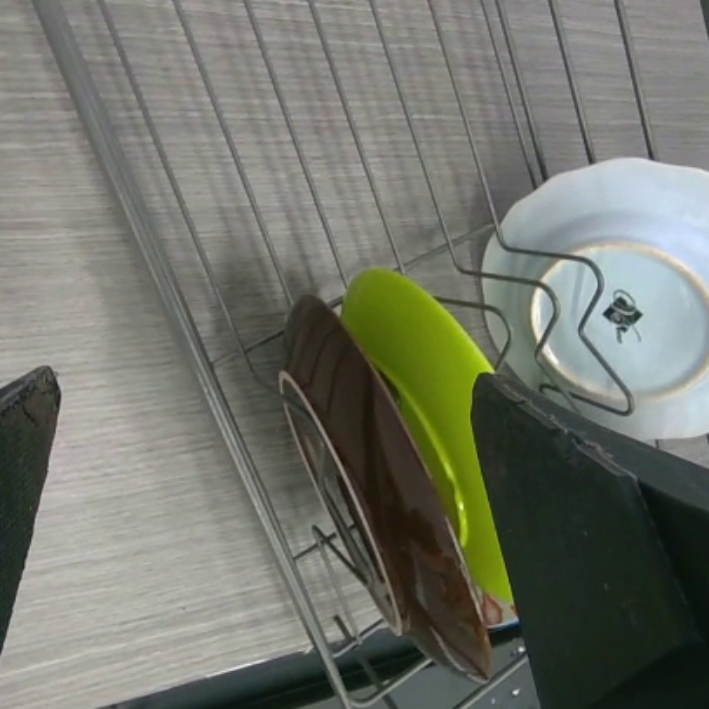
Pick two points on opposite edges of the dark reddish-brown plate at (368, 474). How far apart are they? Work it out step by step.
Physical size ~ 14.0 cm
Opposite edges: (291, 310), (462, 671)
Size in pixels = sqrt((462 - 291)**2 + (671 - 310)**2) = 399 px
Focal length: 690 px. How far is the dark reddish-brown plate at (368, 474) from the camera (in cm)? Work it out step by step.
Depth = focal length * physical size / size in pixels = 690 * 14.0 / 399 = 24.2 cm
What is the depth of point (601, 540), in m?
0.093
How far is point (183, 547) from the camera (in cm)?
32.9
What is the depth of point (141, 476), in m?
0.316
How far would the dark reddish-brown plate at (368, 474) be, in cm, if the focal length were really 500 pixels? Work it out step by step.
Depth = focal length * physical size / size in pixels = 500 * 14.0 / 399 = 17.5 cm
